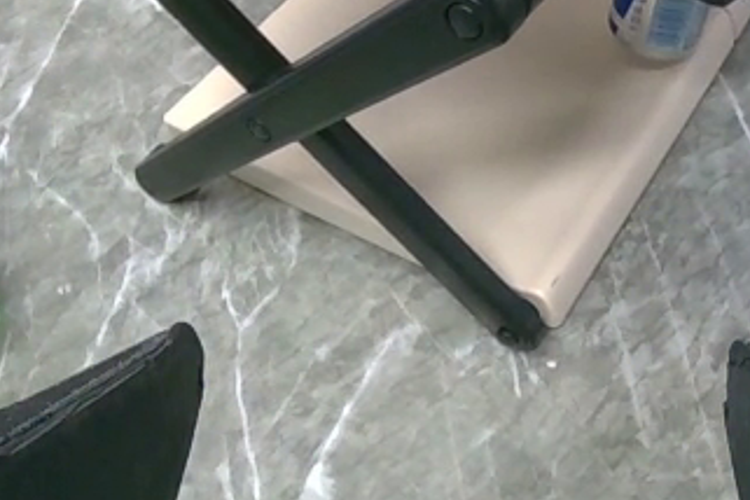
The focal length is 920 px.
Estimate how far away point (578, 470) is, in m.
0.410
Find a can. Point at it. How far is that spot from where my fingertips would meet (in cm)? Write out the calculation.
Where the fingertips would meet: pixel (460, 358), depth ≈ 14.9 cm
Can: pixel (657, 19), depth ≈ 48.3 cm
Forward = object depth − fingertip depth = 48.3 − 14.9 = 33.4 cm
Right of the fingertips ≈ 9.1 cm
Down from the fingertips ≈ -13.9 cm
Total distance = √(forward² + right² + down²) = √(33.4² + 9.1² + (-13.9)²) = 37.3 cm
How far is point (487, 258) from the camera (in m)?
0.446
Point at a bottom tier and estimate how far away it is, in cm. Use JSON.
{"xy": [538, 139], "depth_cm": 49.2}
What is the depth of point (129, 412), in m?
0.123
